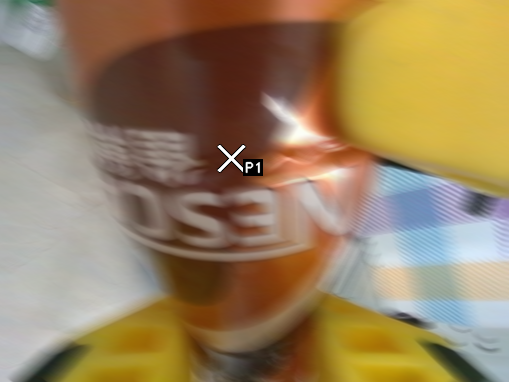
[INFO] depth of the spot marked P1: 4 centimetres
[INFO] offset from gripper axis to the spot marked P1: 0 centimetres to the left / 6 centimetres up
